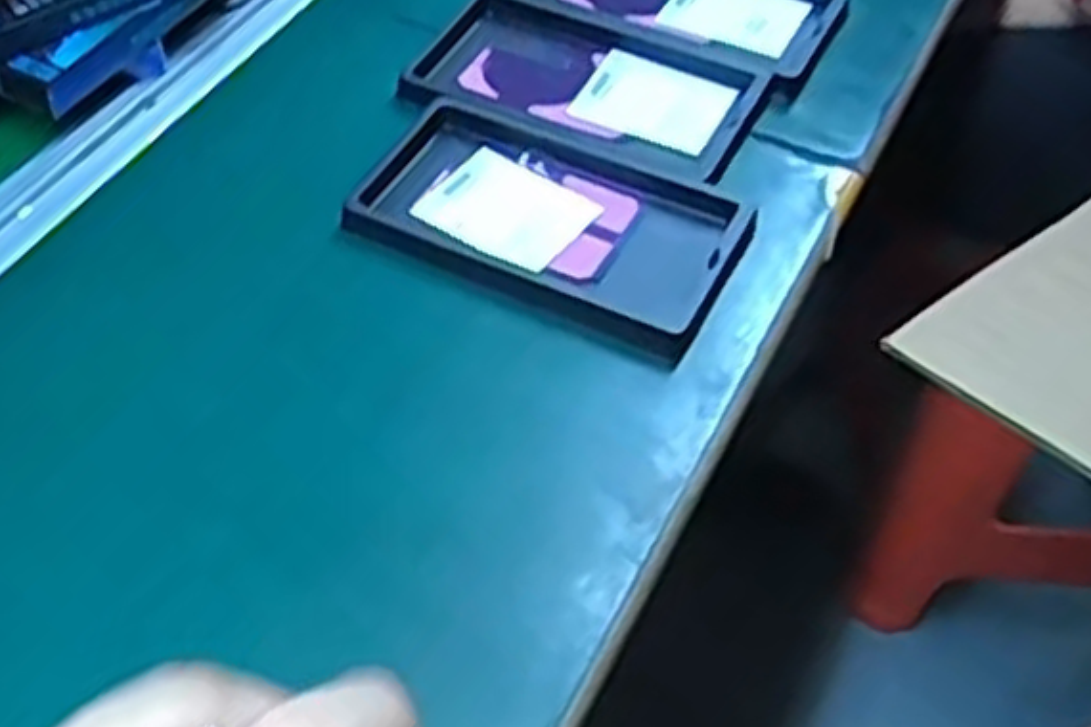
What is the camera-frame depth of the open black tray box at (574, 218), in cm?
54.7
